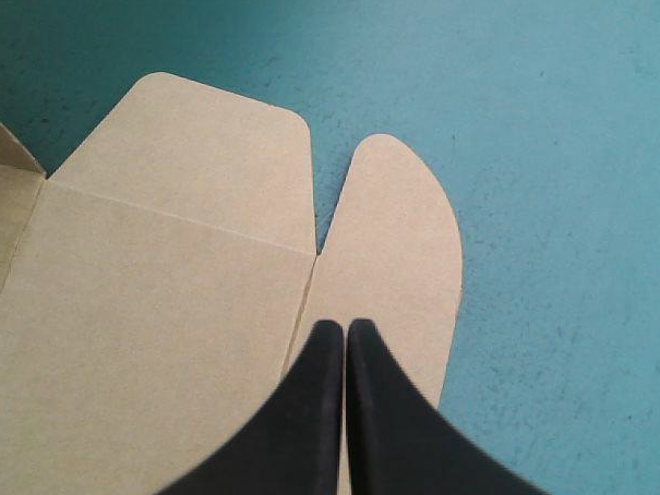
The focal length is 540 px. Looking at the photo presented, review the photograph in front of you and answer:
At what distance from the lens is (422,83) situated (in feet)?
1.30

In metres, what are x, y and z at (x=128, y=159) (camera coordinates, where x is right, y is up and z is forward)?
(-0.139, 0.061, 0.371)

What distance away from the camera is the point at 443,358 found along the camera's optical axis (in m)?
0.36

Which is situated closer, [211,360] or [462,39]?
[211,360]

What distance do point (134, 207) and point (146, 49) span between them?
11.8 centimetres

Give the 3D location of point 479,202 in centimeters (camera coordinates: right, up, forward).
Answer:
(10.7, 3.2, 38.3)

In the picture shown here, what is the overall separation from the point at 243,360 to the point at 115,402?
0.265ft

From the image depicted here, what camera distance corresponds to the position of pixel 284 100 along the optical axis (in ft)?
1.27

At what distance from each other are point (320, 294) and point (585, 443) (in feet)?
0.65

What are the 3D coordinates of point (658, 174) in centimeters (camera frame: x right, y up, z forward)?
(24.2, 5.4, 39.6)

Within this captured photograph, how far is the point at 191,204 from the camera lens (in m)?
0.37

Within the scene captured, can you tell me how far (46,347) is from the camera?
1.133 feet

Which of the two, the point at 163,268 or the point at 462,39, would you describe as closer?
the point at 163,268

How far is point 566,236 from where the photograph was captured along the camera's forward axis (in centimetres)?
38.3

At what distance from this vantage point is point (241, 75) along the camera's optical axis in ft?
1.27

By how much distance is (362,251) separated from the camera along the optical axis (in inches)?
14.61

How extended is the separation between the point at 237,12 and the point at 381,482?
0.40 meters

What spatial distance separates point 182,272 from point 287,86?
0.499ft

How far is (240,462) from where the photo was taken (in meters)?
0.07

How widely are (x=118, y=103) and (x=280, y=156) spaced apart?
0.12 m
